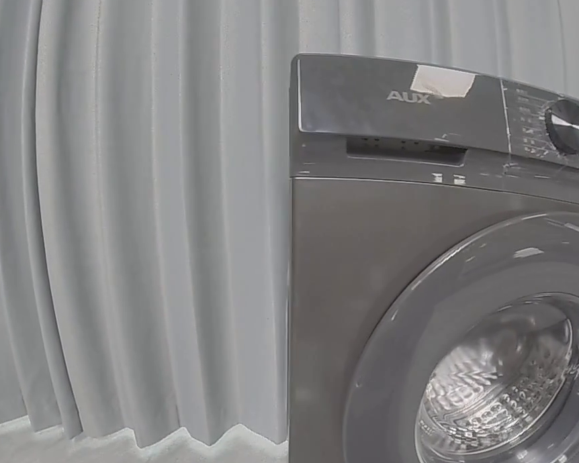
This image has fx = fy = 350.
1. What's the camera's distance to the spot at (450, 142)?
~32.5 cm
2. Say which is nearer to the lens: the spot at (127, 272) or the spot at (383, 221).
the spot at (383, 221)
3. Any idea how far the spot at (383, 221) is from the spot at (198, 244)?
~60.3 cm
